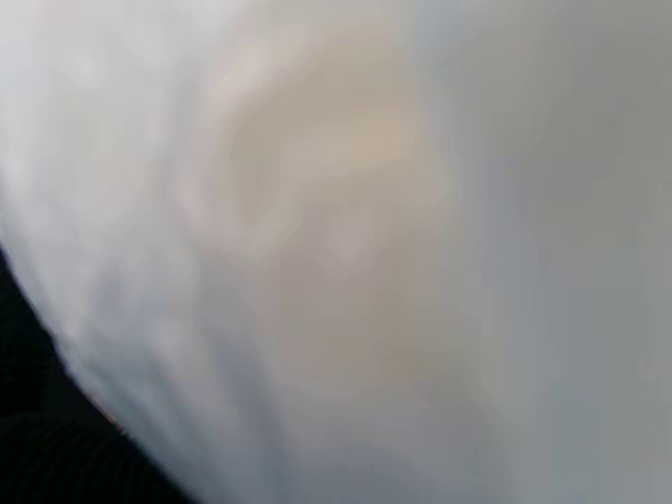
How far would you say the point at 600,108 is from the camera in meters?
0.08

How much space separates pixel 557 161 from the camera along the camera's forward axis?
77 millimetres

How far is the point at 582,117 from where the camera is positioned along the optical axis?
0.08 metres

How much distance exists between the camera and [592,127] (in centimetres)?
7.7
